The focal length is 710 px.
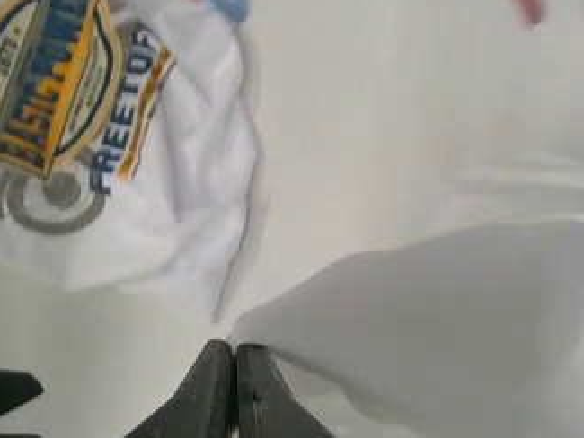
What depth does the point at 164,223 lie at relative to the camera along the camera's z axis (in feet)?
1.778

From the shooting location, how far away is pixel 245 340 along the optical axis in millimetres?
145

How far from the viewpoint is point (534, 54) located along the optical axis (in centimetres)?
49.0

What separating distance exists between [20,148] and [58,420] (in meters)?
0.247

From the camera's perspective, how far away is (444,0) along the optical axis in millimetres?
532

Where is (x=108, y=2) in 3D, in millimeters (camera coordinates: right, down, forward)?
(-155, -182, 596)

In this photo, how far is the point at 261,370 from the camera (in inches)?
4.72

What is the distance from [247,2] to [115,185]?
0.649 ft

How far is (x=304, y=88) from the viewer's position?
573mm

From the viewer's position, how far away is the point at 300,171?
557 millimetres

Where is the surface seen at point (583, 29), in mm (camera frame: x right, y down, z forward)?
(191, -124, 478)

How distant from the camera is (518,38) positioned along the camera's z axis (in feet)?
1.636

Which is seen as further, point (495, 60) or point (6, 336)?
point (6, 336)

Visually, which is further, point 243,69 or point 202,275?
point 243,69

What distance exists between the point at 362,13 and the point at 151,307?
29.6 cm

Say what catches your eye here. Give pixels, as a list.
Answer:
- fabric (523, 340)

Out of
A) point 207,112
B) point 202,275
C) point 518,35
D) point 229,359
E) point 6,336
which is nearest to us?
point 229,359
